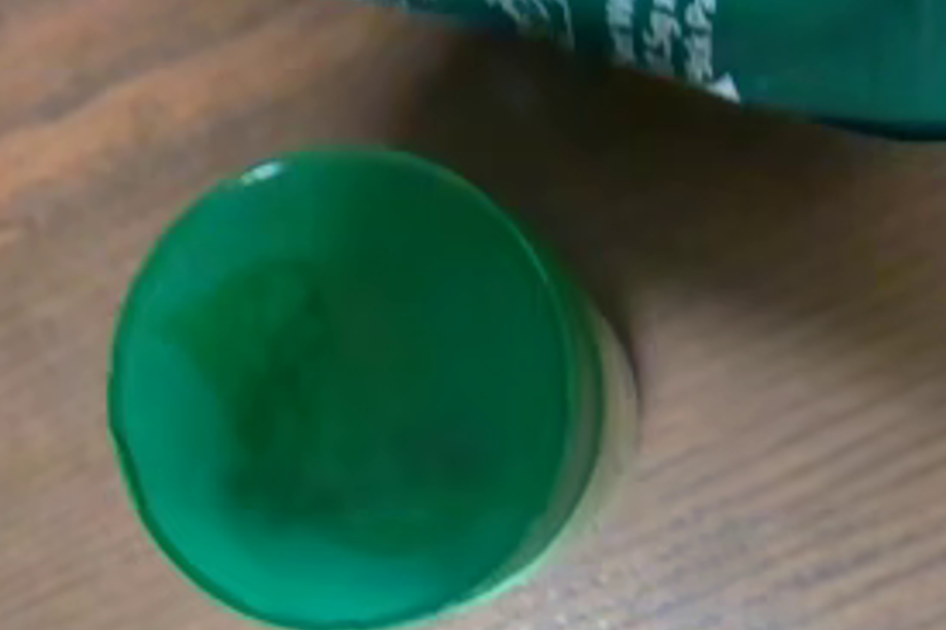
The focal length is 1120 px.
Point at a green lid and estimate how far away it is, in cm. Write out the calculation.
Pixel: (359, 349)
Opposite edges: (111, 392), (596, 392)
Span in pixels = 596 - 111 = 485 px
True span ~ 6.6 cm
Distance from the camera = focal length * true span / span in pixels = 1120 * 6.6 / 485 = 15.2 cm
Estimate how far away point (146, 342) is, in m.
0.152
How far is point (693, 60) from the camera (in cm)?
16.7
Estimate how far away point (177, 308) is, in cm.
15.1
